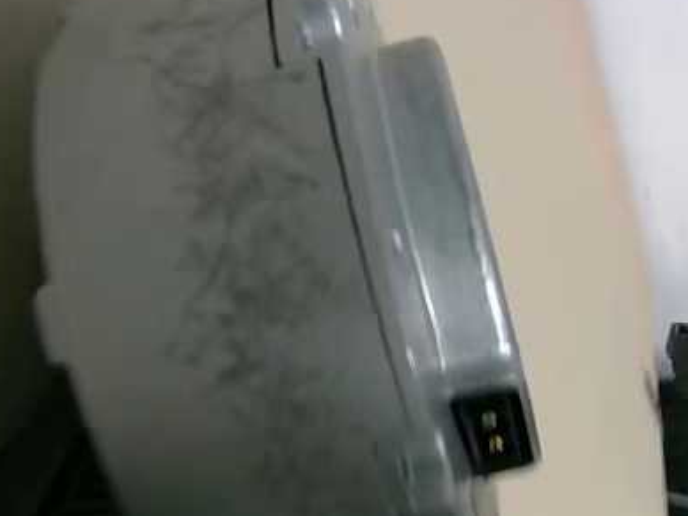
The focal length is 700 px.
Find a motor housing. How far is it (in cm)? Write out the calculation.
Location: (199, 304)
Opposite edges: (47, 351), (491, 241)
Size in pixels = √((491 − 47)² + (351 − 241)²) = 457 px
Physical size ≈ 4.1 cm
Depth = focal length × physical size / size in pixels = 700 × 4.1 / 457 = 6.3 cm
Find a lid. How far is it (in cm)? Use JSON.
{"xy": [438, 249], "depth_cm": 6.4}
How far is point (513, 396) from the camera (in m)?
0.066
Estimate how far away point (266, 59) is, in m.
0.061
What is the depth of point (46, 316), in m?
0.059
